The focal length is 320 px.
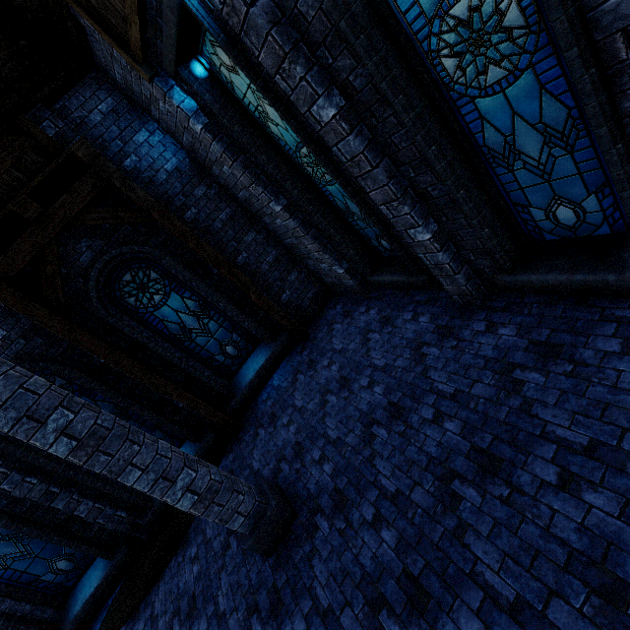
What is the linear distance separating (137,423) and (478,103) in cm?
870

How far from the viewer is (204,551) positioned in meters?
5.92

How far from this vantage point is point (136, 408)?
6.89 m

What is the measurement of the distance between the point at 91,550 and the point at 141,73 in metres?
9.39

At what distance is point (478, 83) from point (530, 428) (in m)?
3.42

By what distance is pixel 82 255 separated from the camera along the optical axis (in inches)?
253

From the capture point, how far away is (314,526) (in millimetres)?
4512

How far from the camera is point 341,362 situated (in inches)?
260

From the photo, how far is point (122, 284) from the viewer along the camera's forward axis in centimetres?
713

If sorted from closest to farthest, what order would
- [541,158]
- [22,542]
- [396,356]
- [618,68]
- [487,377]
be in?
[618,68]
[541,158]
[487,377]
[396,356]
[22,542]

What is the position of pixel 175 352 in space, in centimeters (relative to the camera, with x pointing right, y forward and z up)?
(-324, 733, -88)

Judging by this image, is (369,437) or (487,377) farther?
(369,437)

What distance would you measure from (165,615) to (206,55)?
929 centimetres

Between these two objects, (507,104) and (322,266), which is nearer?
(507,104)

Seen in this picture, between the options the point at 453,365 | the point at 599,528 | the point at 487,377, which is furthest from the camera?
the point at 453,365

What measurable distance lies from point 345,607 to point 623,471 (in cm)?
313

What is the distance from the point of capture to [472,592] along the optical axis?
9.34ft

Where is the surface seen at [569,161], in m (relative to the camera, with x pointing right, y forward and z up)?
(2.35, 2.91, 1.41)

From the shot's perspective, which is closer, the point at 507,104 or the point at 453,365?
the point at 507,104

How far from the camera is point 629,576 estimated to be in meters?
2.29

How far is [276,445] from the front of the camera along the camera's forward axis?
641 cm

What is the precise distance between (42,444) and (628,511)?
5.53 meters

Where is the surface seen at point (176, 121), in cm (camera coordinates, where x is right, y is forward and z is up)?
(-268, 610, 375)
